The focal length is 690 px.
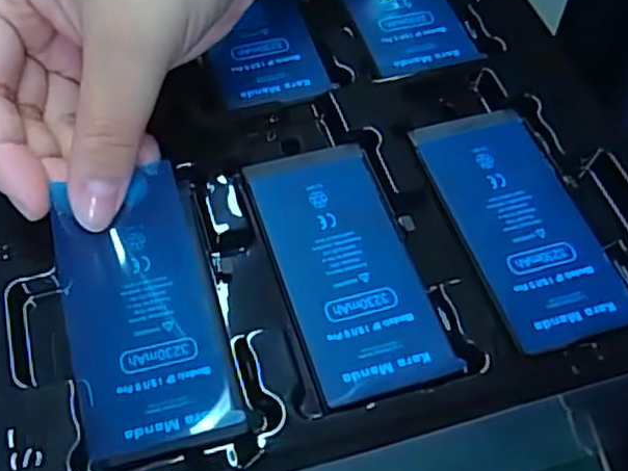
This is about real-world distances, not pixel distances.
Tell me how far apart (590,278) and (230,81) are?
0.140m

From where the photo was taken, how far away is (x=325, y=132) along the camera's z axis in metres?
0.256

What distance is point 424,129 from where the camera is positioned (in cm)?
25.8

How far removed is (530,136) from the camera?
26.2 cm

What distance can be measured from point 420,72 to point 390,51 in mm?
15

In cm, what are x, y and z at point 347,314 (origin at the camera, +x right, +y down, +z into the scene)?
(1.0, 2.4, 22.2)

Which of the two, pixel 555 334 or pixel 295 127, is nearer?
pixel 555 334

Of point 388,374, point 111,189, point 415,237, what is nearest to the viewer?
point 111,189

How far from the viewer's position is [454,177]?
0.824ft

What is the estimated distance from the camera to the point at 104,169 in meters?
0.191

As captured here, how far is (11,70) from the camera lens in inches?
7.36

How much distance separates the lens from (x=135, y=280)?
21.7cm

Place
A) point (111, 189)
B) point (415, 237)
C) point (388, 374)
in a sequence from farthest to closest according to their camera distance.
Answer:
point (415, 237)
point (388, 374)
point (111, 189)

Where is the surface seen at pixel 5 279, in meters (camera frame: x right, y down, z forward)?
(-0.095, 0.014, 0.204)

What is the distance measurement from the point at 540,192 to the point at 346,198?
67mm

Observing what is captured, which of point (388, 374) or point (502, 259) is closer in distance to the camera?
point (388, 374)

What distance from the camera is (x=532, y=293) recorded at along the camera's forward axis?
0.234 m

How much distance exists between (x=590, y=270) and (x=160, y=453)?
0.147 meters

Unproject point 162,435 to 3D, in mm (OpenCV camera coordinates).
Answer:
(-43, 56, 197)

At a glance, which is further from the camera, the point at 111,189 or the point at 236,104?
the point at 236,104

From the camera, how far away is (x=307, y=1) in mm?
278

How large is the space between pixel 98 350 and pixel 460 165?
0.459 ft
